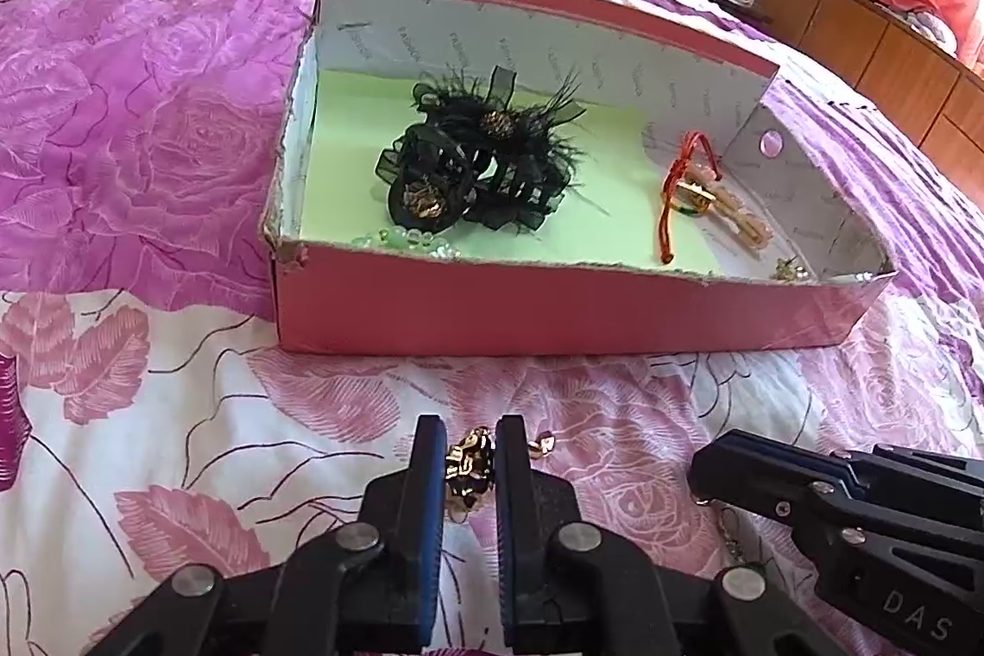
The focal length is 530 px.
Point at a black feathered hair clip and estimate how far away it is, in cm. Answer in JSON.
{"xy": [487, 160], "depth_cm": 20.5}
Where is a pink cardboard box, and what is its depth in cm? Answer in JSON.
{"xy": [578, 286], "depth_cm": 15.1}
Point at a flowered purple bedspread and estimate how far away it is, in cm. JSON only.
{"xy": [46, 399], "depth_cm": 11.8}
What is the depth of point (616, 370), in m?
0.186
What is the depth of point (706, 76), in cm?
27.4
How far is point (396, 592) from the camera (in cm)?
7.1
